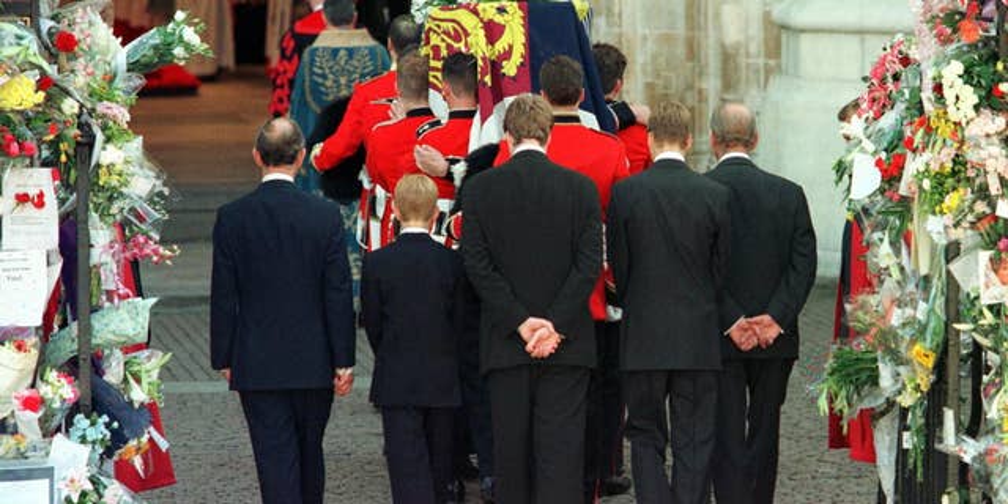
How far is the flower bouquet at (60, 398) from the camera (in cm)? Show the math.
Edge pixels: (48, 368), (54, 432)
Physical size ~ 21.1 cm
Size in the image = sqrt((54 - 48)**2 + (432 - 368)**2) = 64 px
Focal length ~ 4580 px
Depth = focal length * physical size / size in the image = 4580 * 21.1 / 64 = 1510.0 cm
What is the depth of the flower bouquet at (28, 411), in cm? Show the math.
Edge pixels: (29, 388), (29, 439)
Physical size ~ 16.6 cm
Size in the image = 439 - 388 = 51 px
Depth = focal length * physical size / size in the image = 4580 * 16.6 / 51 = 1490.7 cm
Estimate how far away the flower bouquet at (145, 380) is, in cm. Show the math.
Edge pixels: (147, 348), (147, 404)
Physical size ~ 19.8 cm
Size in the image = 404 - 348 = 56 px
Depth = focal length * physical size / size in the image = 4580 * 19.8 / 56 = 1619.4 cm
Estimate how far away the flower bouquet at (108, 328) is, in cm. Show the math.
Edge pixels: (45, 346), (150, 316)
Physical size ~ 37.2 cm
Size in the image = sqrt((150 - 45)**2 + (346 - 316)**2) = 109 px
Depth = focal length * physical size / size in the image = 4580 * 37.2 / 109 = 1563.1 cm
